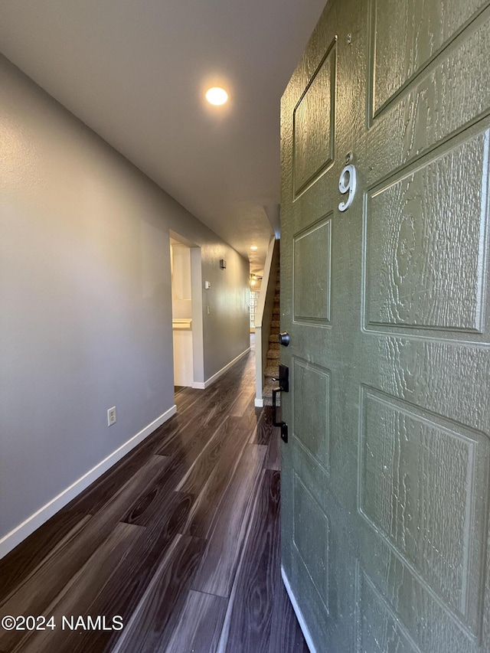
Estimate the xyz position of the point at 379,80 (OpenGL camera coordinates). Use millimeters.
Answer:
(276, 505, -538)

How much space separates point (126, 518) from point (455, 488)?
5.61ft

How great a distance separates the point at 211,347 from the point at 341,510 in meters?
3.60

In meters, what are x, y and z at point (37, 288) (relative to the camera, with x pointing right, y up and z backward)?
(-1.13, 0.21, -1.42)

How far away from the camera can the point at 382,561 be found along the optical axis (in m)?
0.55

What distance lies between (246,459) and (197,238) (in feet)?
9.06

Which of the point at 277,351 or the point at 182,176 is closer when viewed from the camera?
the point at 182,176

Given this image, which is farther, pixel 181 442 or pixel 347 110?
pixel 181 442

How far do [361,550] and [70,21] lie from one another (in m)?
2.13

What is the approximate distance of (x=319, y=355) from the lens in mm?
795

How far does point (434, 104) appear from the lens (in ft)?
1.38

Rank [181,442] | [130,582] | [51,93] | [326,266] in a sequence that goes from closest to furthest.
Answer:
[326,266] → [130,582] → [51,93] → [181,442]

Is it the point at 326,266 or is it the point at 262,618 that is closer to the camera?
the point at 326,266

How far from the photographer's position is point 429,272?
1.46 feet

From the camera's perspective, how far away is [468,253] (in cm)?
38

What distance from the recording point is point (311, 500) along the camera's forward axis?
2.86 feet

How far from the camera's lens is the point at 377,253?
1.84 feet

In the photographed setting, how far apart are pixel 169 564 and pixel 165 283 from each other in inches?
88.6

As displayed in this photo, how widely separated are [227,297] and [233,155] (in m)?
3.07

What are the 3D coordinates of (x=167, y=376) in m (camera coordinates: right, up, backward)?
(-0.84, -0.54, -2.84)

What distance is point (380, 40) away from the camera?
535 mm

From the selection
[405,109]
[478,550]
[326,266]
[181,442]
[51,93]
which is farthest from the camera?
[181,442]

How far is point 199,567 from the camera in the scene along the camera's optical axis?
1197 millimetres
